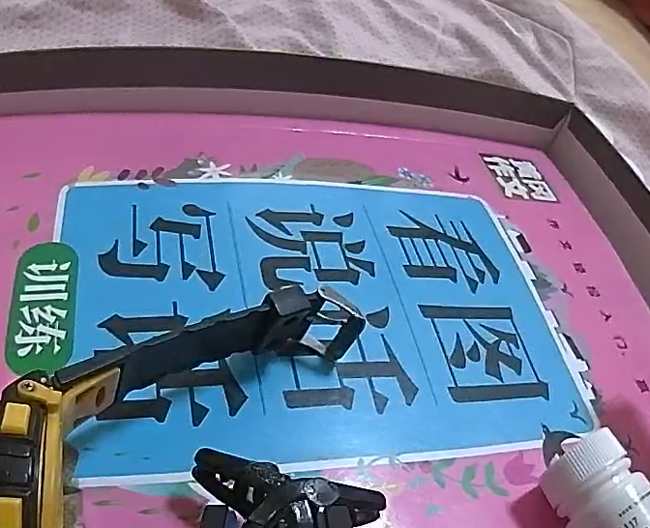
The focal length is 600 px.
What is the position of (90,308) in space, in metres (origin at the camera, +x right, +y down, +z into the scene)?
(-0.068, 0.011, 0.164)

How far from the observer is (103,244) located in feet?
0.598

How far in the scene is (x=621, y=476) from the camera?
0.134 metres

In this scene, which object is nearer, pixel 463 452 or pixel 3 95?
pixel 463 452

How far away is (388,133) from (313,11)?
0.473 ft

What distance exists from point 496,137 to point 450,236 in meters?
0.091

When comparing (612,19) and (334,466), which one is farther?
(612,19)

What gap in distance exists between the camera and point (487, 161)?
0.900 feet

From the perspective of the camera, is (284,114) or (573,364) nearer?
(573,364)

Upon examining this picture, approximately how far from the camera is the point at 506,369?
185 millimetres

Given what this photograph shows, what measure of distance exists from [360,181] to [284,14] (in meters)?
0.174

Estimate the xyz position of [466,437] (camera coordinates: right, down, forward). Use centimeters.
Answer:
(4.1, 4.8, 16.2)

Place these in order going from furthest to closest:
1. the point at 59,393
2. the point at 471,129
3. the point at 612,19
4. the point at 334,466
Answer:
the point at 612,19 > the point at 471,129 > the point at 334,466 > the point at 59,393

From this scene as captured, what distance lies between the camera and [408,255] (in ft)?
0.693

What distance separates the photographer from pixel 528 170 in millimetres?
279

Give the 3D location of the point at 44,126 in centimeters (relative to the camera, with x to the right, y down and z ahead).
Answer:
(-11.1, -6.0, 21.9)

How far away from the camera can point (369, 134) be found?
263mm

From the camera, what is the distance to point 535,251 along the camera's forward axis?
0.771ft

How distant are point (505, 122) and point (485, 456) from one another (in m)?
0.185

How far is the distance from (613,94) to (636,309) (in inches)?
9.61

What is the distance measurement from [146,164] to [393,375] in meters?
0.119

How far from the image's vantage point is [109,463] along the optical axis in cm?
13.2

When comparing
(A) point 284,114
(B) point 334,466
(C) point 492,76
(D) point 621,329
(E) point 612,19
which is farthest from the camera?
(E) point 612,19
